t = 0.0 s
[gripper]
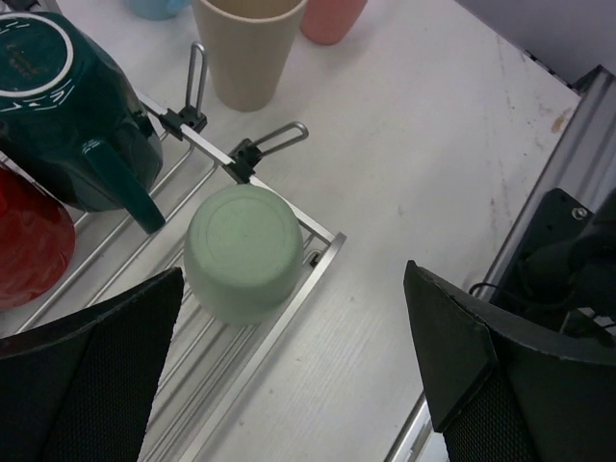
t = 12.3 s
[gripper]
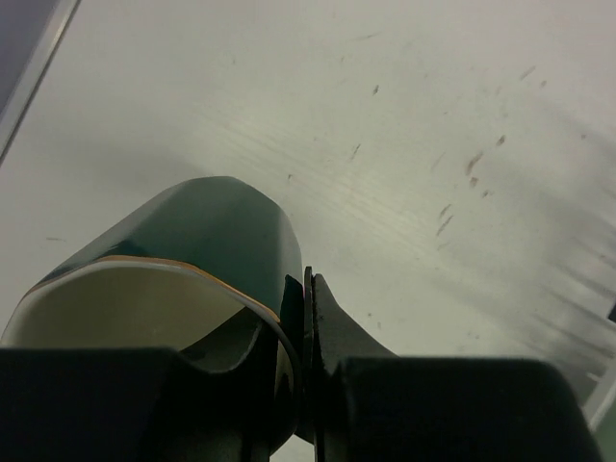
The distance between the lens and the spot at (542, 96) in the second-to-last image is 17.7 inches.
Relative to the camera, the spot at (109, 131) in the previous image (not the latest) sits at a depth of 8.0 inches.
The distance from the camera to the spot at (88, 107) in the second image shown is 10.1 inches.
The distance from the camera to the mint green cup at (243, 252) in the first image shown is 6.9 inches.
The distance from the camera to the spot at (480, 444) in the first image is 3.5 inches.
